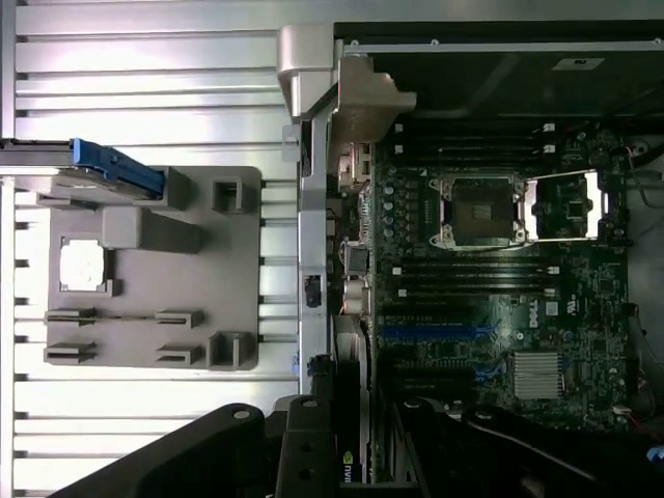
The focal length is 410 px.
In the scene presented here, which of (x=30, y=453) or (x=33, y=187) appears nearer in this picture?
(x=33, y=187)

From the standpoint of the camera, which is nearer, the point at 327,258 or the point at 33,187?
the point at 327,258

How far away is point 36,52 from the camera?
1.424 ft

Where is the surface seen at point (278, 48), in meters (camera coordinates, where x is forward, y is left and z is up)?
(0.261, 0.034, 0.132)

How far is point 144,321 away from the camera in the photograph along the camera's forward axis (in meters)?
0.396

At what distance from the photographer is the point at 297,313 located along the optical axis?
41.8 cm

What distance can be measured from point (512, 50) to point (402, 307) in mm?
234

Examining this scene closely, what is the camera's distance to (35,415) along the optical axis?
42.6cm

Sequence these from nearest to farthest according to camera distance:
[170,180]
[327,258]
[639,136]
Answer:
1. [327,258]
2. [170,180]
3. [639,136]

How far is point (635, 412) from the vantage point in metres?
0.390

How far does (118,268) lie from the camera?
416 mm

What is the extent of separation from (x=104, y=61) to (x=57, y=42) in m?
0.057

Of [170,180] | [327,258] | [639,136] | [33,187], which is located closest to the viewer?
[327,258]

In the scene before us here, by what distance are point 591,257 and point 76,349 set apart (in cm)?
51.0

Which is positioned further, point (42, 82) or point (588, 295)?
point (42, 82)

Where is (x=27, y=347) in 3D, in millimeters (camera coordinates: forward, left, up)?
(428, 321, -99)

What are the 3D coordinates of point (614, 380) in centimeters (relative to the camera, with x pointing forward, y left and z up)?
(39.1, -27.5, -12.2)

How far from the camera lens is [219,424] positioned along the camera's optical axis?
0.094 meters

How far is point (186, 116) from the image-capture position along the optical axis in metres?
0.427

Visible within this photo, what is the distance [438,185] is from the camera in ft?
1.307

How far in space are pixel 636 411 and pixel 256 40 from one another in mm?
530

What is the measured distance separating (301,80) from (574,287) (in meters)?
0.324

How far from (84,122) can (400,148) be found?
0.334 metres
